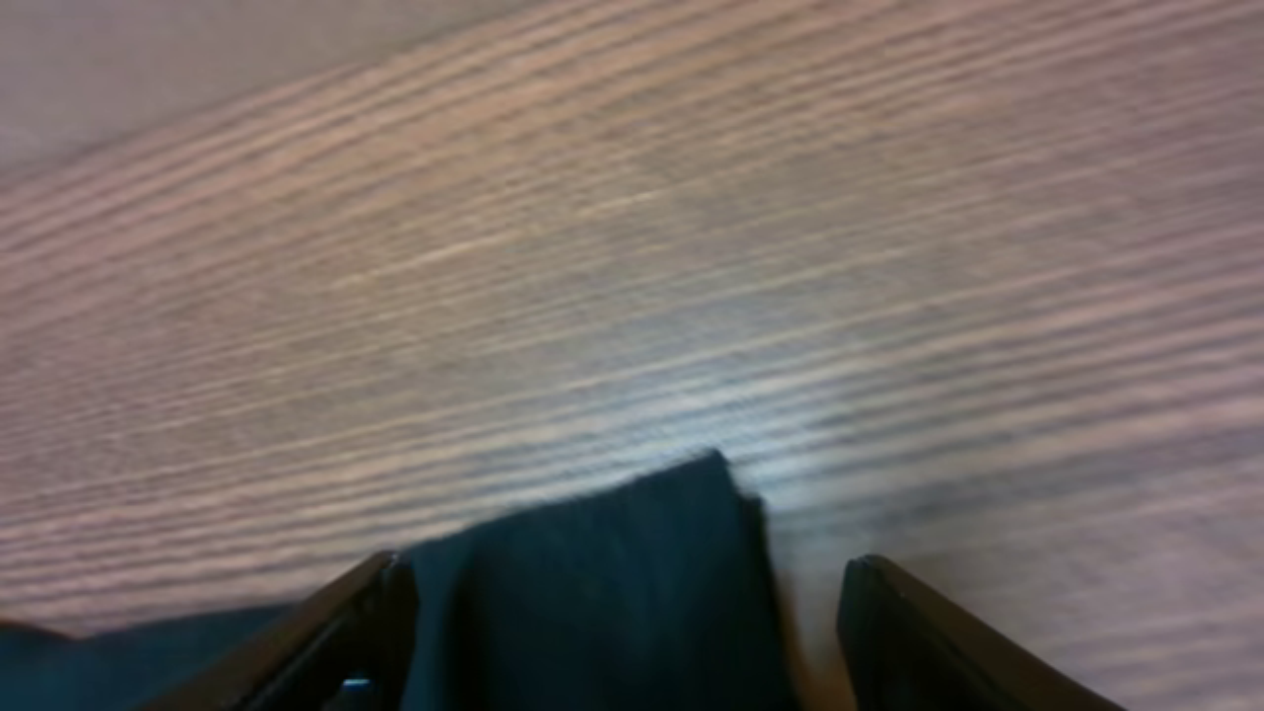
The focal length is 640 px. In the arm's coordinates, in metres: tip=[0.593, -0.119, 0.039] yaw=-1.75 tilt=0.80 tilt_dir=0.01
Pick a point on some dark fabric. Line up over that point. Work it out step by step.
Dark fabric: at (595, 609)
Spot straight below the gripper: (664, 589)
Offset right in the image ≈ -0.016 m
Offset up in the image ≈ -0.004 m
Image right, in the arm's axes = (cos(yaw), sin(yaw)) = (cos(-1.75), sin(-1.75)) = (-0.178, -0.984)
Image up, in the arm's axes = (-sin(yaw), cos(yaw)) = (0.984, -0.178)
Move = offset right × image right + offset up × image up = -0.016 × (-0.178, -0.984) + (-0.004) × (0.984, -0.178) = (-0.001, 0.016) m
Target = tip + move = (0.593, -0.119) + (-0.001, 0.016) = (0.592, -0.103) m
Length of the move = √((-0.001)² + 0.016²) = 0.016 m
Already lined up (within 0.02 m)? 0.016 < 0.02, so yes
